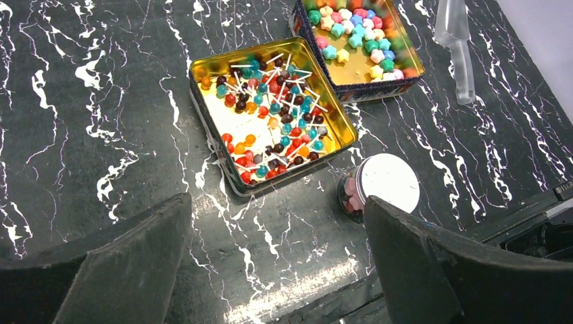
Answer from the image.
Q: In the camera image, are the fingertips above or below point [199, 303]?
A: The fingertips appear above point [199, 303] in the camera image.
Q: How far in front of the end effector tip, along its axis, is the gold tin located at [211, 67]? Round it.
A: 10 in from the fingertips.
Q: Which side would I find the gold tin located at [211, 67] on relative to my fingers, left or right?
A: Left.
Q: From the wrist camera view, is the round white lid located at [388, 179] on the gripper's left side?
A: no
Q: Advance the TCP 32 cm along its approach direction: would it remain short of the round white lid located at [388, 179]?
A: no
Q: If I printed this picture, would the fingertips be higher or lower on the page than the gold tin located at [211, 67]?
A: The fingertips are lower in the picture.
